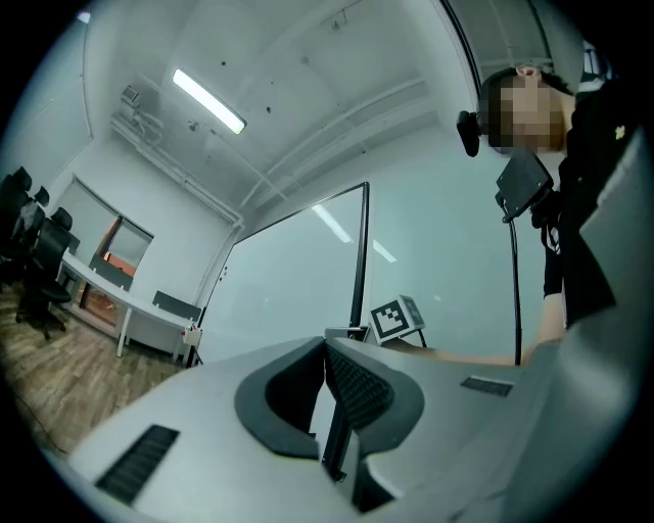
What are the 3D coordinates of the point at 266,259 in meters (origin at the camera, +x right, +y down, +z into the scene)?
(-0.267, 0.001, 0.669)

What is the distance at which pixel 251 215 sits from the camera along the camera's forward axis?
322.3 cm

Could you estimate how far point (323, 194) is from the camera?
1.976 metres

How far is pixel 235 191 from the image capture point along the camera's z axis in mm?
2869

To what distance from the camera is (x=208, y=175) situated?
2.491 m

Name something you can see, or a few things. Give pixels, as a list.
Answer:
- whiteboard [290, 286]

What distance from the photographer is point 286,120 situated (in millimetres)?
1777

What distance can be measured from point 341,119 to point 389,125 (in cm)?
58.2

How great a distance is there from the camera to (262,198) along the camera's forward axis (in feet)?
9.376

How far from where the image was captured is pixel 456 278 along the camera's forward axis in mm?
574

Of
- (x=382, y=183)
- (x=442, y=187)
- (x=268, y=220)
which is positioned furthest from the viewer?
(x=268, y=220)

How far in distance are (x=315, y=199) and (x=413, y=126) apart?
5.518 feet

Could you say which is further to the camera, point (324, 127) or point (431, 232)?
point (324, 127)

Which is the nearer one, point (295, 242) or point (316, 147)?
point (295, 242)

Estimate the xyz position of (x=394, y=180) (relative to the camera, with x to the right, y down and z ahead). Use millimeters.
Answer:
(634, -729, 1253)

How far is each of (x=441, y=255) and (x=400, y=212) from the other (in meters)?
0.472

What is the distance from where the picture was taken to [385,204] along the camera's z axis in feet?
3.768

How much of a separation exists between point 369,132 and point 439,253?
1.773m
